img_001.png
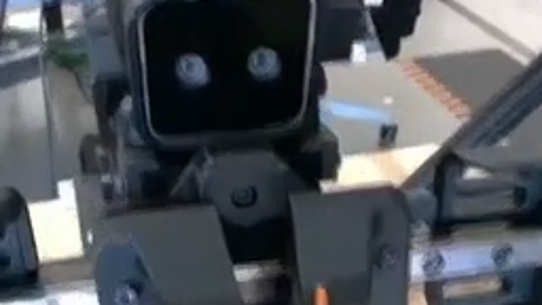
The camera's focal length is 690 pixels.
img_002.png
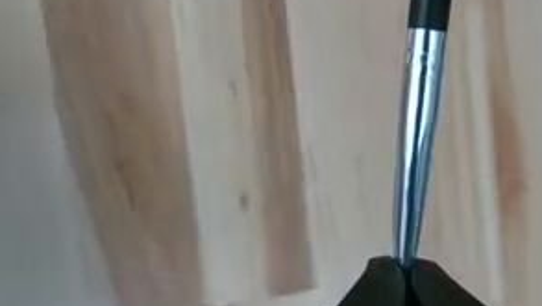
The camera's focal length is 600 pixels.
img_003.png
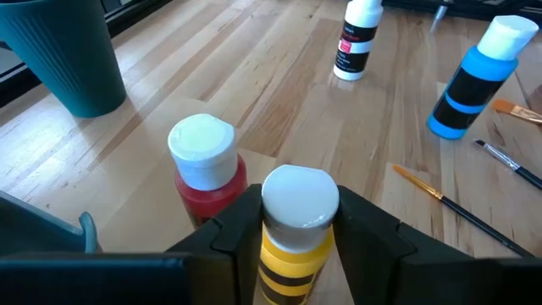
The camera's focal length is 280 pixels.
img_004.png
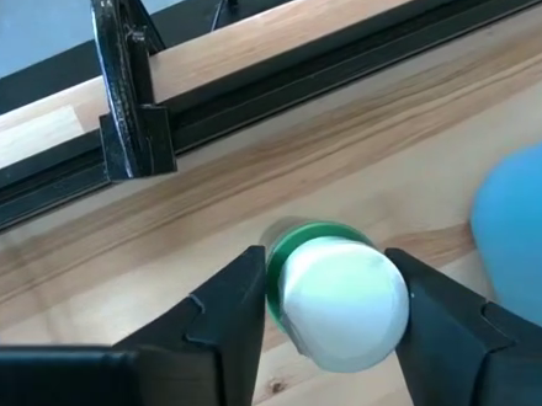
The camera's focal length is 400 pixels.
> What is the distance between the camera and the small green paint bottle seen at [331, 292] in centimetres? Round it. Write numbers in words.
Eight centimetres.
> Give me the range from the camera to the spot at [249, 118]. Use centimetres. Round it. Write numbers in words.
Seventeen centimetres.
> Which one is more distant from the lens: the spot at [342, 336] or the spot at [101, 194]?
The spot at [101, 194].
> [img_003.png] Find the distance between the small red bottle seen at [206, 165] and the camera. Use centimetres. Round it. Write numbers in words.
Eleven centimetres.
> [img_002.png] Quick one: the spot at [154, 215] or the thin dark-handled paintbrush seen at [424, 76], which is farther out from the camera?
The spot at [154, 215].
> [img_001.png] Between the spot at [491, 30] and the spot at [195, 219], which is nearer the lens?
The spot at [195, 219].
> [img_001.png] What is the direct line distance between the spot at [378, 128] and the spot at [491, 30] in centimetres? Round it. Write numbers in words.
One hundred fifteen centimetres.
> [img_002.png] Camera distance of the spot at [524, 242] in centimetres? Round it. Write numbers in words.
Twenty-seven centimetres.
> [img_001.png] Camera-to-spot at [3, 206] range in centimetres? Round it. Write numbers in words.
Sixteen centimetres.
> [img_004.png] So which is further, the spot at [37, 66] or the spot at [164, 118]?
The spot at [37, 66].
